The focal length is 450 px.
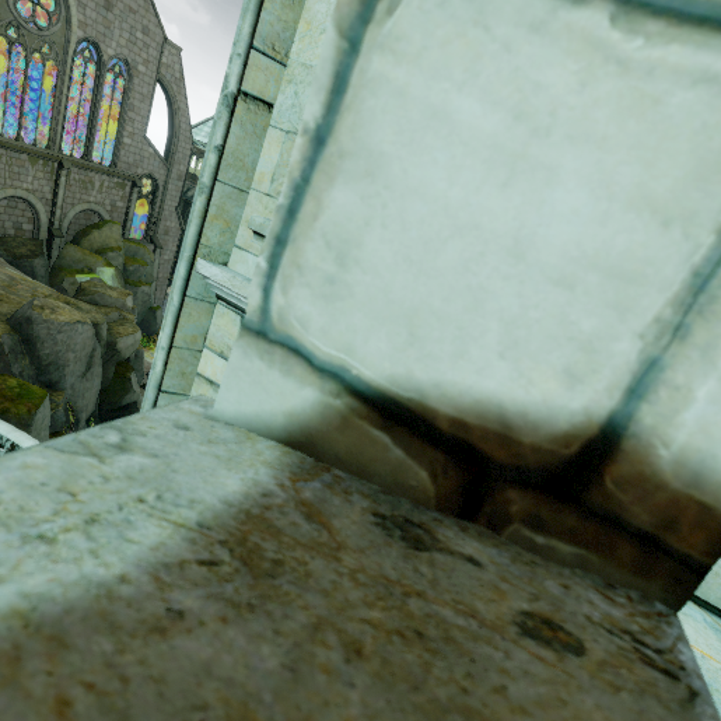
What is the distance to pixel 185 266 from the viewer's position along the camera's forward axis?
11.7 ft

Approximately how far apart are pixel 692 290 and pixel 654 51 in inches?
7.8

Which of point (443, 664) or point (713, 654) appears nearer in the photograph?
point (443, 664)

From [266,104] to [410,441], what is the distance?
138 inches

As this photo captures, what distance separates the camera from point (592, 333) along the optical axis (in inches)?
17.2

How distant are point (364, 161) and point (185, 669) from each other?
47 cm

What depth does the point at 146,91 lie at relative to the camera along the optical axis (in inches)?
1259

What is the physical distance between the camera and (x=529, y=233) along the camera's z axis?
45 cm

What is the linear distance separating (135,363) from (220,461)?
92.3 feet

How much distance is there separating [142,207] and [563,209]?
54.6 m

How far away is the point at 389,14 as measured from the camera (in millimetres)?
462

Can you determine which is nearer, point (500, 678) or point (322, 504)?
point (500, 678)

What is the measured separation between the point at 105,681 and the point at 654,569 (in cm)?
49

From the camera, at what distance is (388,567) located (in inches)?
15.7

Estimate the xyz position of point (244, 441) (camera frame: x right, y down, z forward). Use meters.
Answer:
(-0.15, 0.11, 0.57)

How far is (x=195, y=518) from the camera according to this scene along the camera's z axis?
40cm

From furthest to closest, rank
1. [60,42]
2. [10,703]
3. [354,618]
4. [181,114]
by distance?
[181,114] → [60,42] → [354,618] → [10,703]

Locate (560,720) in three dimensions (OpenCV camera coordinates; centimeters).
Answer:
(13, 24, 29)

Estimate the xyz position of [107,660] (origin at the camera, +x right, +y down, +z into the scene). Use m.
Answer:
(-0.15, 0.18, 0.25)

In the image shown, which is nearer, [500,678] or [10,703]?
[10,703]

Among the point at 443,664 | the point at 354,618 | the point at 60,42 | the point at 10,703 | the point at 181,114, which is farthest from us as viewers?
the point at 181,114

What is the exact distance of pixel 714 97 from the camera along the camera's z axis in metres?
0.38

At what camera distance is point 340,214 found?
50cm
